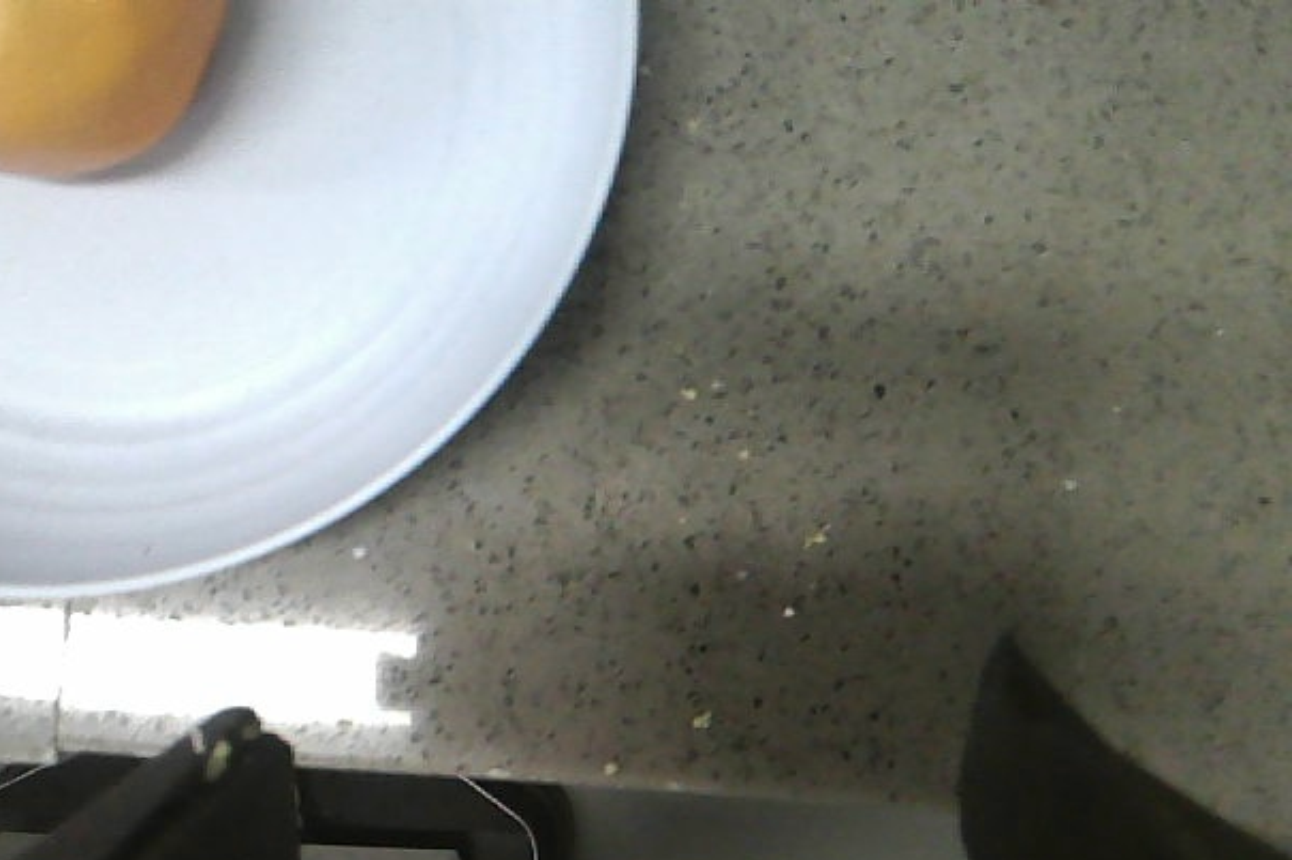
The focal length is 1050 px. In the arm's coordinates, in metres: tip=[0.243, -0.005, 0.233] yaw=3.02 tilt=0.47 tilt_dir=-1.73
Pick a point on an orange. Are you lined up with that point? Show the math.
Orange: at (41, 86)
Spot straight below the gripper: (616, 688)
Gap right in the picture: about -0.104 m
Gap up in the picture: about 0.116 m
Picture right, in the arm's axes = (cos(yaw), sin(yaw)) = (cos(3.02), sin(3.02)) = (-0.993, 0.121)
Picture up, in the arm's axes = (-sin(yaw), cos(yaw)) = (-0.121, -0.993)
Move = gap right * picture right + gap up * picture up = -0.104 * (-0.993, 0.121) + 0.116 * (-0.121, -0.993) = (0.089, -0.128) m
New position = tip + move = (0.243, -0.005) + (0.089, -0.128) = (0.332, -0.133) m
Distance to move = sqrt(0.089^2 + (-0.128)^2) = 0.156 m
Lined up (within 0.02 m)? 0.156 >= 0.02, so no
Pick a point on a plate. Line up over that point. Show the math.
Plate: at (193, 351)
Spot straight below the gripper: (616, 688)
Gap right in the picture: about -0.092 m
Gap up in the picture: about 0.077 m
Picture right, in the arm's axes = (cos(yaw), sin(yaw)) = (cos(3.02), sin(3.02)) = (-0.993, 0.121)
Picture up, in the arm's axes = (-sin(yaw), cos(yaw)) = (-0.121, -0.993)
Move = gap right * picture right + gap up * picture up = -0.092 * (-0.993, 0.121) + 0.077 * (-0.121, -0.993) = (0.082, -0.088) m
New position = tip + move = (0.243, -0.005) + (0.082, -0.088) = (0.325, -0.093) m
Distance to move = sqrt(0.082^2 + (-0.088)^2) = 0.120 m
Already lined up (within 0.02 m)? 0.120 >= 0.02, so no
